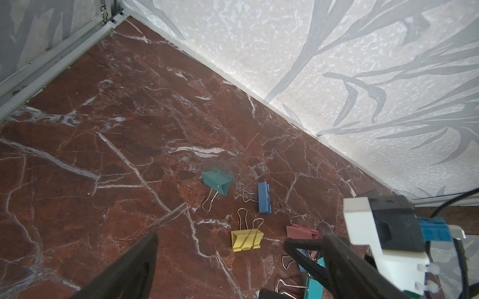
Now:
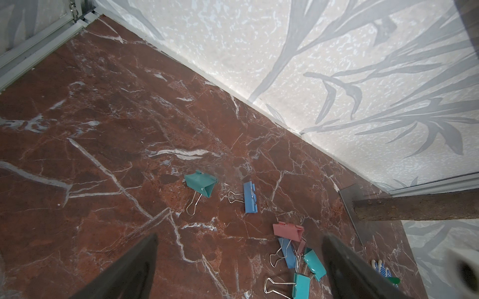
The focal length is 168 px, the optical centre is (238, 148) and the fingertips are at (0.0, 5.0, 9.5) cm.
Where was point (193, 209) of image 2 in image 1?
[209, 206]
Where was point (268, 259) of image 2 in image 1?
[281, 260]
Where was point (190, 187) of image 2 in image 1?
[207, 184]
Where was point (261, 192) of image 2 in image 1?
[275, 193]
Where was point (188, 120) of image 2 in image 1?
[206, 119]
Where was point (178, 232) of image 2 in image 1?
[194, 227]
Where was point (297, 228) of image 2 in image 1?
[312, 232]
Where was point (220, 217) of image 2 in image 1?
[234, 215]
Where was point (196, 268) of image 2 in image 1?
[210, 263]
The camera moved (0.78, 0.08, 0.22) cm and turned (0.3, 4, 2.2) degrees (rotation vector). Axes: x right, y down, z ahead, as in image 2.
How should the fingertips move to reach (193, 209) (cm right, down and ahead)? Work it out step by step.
Match in image 1: (209, 206)
Lens distortion: small
With the camera's turn undone = (209, 206) rotated by (-0.3, -4, -2.2) degrees = (199, 209)
Disparity in x = 199 - 193 = 6 px, too small to triangulate
Estimated depth ≈ 26.0 cm
Right of the camera ≈ -6.9 cm
Down from the camera ≈ 8.8 cm
From the fingertips = (right, down, depth) - fingertips = (-6.9, 8.8, 26.0) - (0.0, 5.0, 9.5) = (-6.9, 3.8, 16.5) cm
If I closed now, would that point be between the fingertips? no
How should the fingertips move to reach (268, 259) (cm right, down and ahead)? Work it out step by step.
Match in image 1: (281, 260)
Lens distortion: small
With the camera's turn undone = (281, 260) rotated by (-0.3, -4, -2.2) degrees = (273, 258)
Disparity in x = 273 - 268 = 5 px, too small to triangulate
Estimated depth ≈ 29.7 cm
Right of the camera ≈ 5.4 cm
Down from the camera ≈ 18.3 cm
From the fingertips = (right, down, depth) - fingertips = (5.4, 18.3, 29.7) - (0.0, 5.0, 9.5) = (5.4, 13.3, 20.2) cm
If I closed now, would that point be between the fingertips? no
